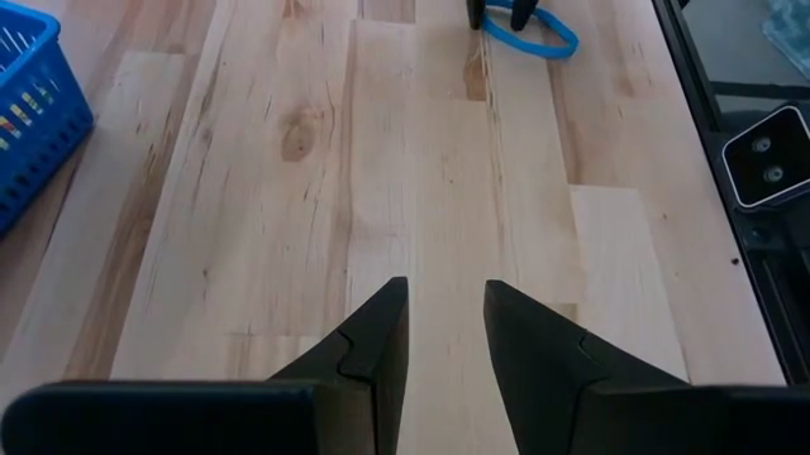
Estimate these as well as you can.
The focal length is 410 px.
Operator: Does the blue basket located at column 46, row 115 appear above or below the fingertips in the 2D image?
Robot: above
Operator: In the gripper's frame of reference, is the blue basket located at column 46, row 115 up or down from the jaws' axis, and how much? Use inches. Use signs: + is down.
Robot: -1.6
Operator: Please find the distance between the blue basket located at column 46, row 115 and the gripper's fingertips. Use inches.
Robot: 8.1
